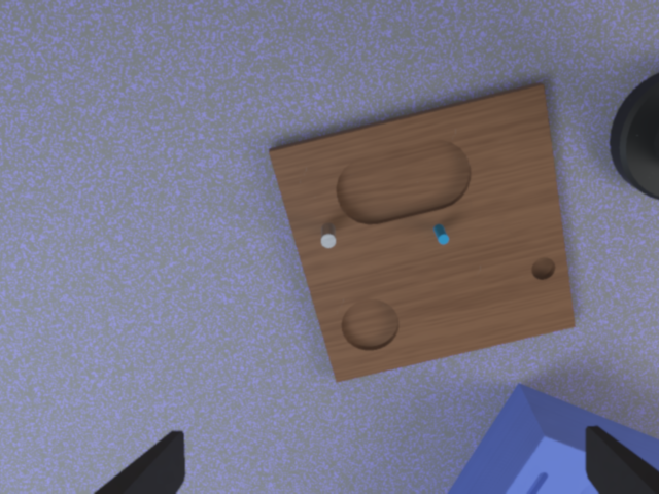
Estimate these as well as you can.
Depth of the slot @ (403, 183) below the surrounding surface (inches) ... 0.3 in
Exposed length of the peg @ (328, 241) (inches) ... 0.9 in
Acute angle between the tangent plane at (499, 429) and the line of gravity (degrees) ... 0 deg
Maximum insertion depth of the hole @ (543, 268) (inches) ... 0.3 in
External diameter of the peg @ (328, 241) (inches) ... 0.4 in
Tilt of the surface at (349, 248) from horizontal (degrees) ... 0 deg
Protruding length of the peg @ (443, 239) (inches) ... 0.8 in
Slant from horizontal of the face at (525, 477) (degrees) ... 1 deg
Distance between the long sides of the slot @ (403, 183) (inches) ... 2.0 in
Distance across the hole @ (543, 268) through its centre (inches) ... 0.7 in
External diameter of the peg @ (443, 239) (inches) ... 0.3 in
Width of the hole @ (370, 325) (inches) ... 1.7 in
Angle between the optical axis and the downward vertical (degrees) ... 21 deg
